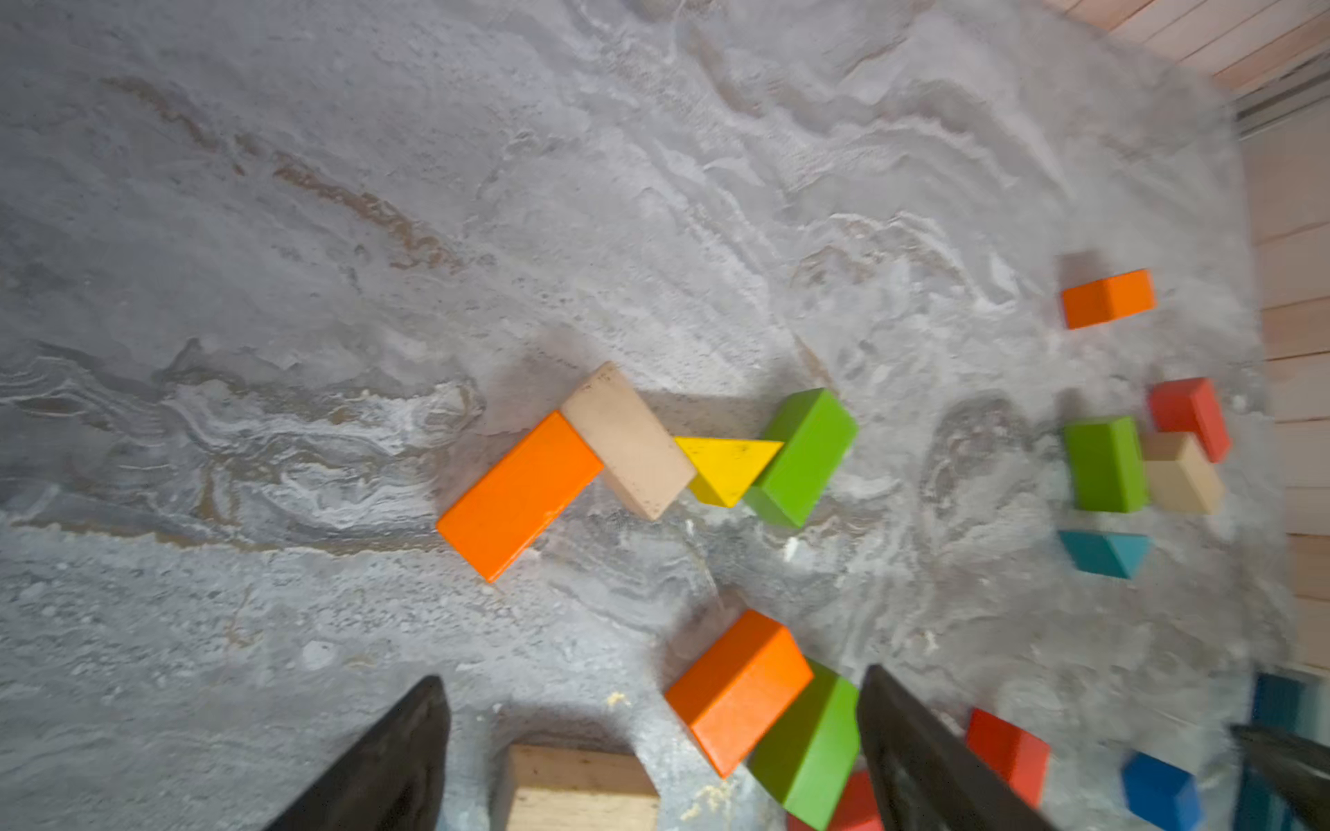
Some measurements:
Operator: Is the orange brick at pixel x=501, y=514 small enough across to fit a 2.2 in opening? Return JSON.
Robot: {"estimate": true}
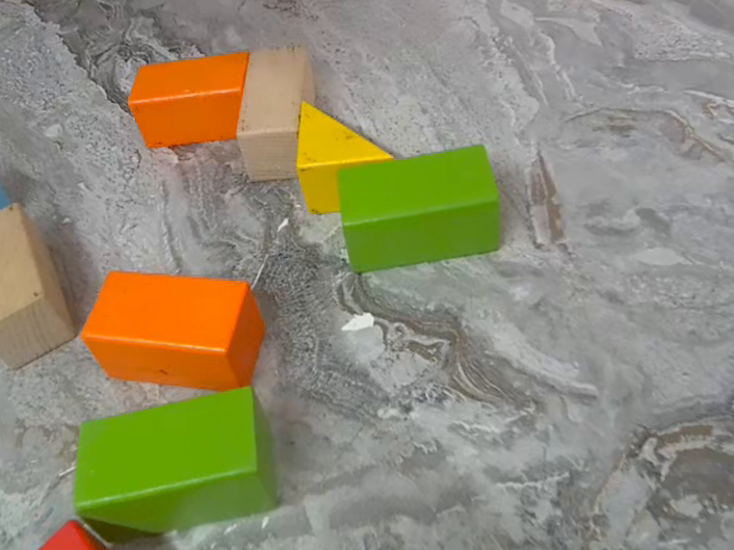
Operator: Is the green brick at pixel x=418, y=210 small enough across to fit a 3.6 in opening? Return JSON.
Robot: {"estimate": true}
